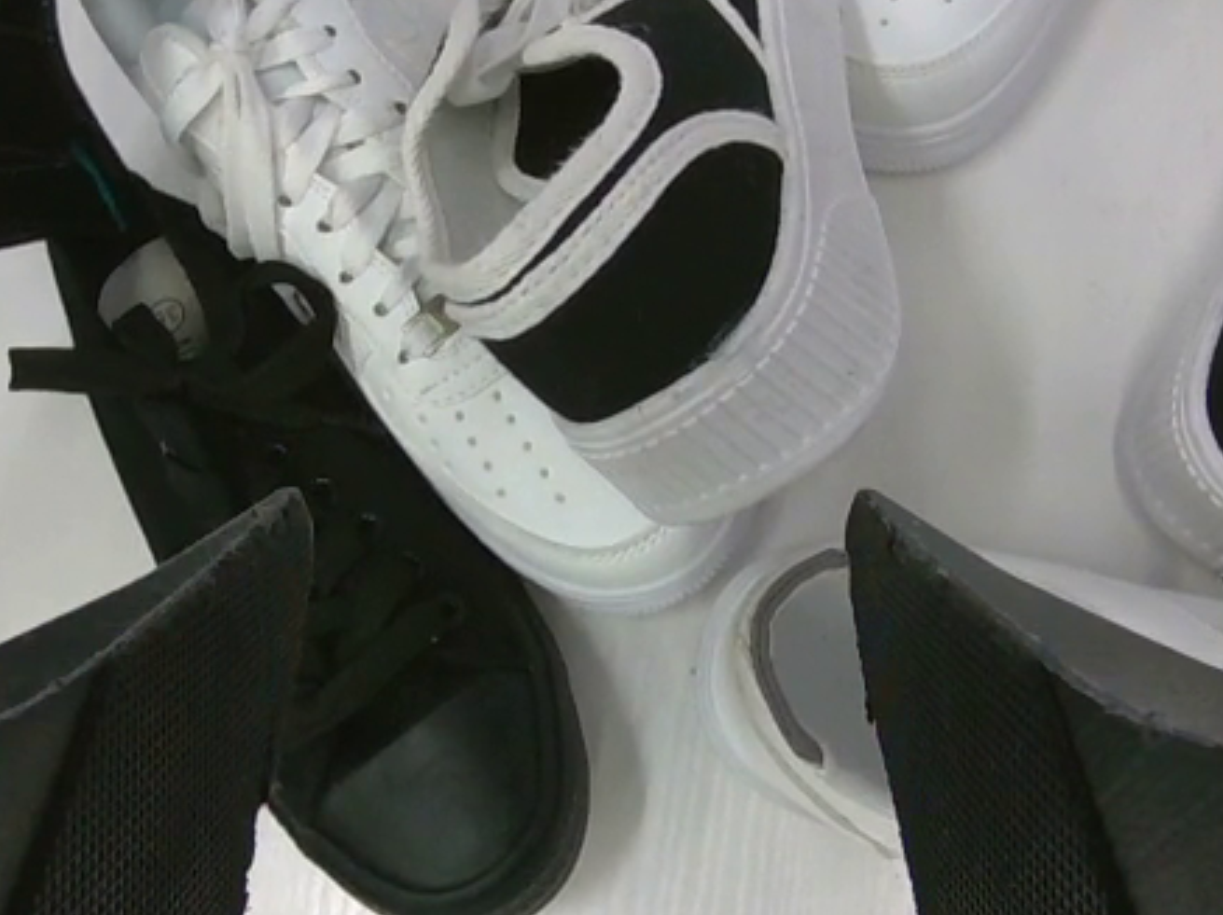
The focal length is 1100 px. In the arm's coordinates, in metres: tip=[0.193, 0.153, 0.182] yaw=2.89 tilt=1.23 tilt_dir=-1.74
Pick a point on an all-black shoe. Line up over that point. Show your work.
All-black shoe: at (398, 734)
Where the gripper would land: (711, 649)
Error right in the image ≈ -0.074 m
Error up in the image ≈ -0.023 m
Image right, in the arm's axes = (cos(yaw), sin(yaw)) = (cos(2.89), sin(2.89)) = (-0.969, 0.249)
Image up, in the arm's axes = (-sin(yaw), cos(yaw)) = (-0.249, -0.969)
Move = error right × image right + error up × image up = -0.074 × (-0.969, 0.249) + (-0.023) × (-0.249, -0.969) = (0.077, 0.004) m
Target = tip + move = (0.193, 0.153) + (0.077, 0.004) = (0.270, 0.157) m
Length of the move = √(0.077² + 0.004²) = 0.077 m
Already lined up (within 0.02 m)? 0.077 ≥ 0.02, so no
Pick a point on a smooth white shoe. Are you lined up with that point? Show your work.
Smooth white shoe: at (298, 116)
Where the gripper would land: (711, 649)
Error right in the image ≈ -0.089 m
Error up in the image ≈ 0.127 m
Image right, in the arm's axes = (cos(yaw), sin(yaw)) = (cos(2.89), sin(2.89)) = (-0.969, 0.249)
Image up, in the arm's axes = (-sin(yaw), cos(yaw)) = (-0.249, -0.969)
Move = error right × image right + error up × image up = -0.089 × (-0.969, 0.249) + 0.127 × (-0.249, -0.969) = (0.055, -0.145) m
Target = tip + move = (0.193, 0.153) + (0.055, -0.145) = (0.248, 0.008) m
Length of the move = √(0.055² + (-0.145)²) = 0.155 m
Lined up (within 0.02 m)? 0.155 ≥ 0.02, so no
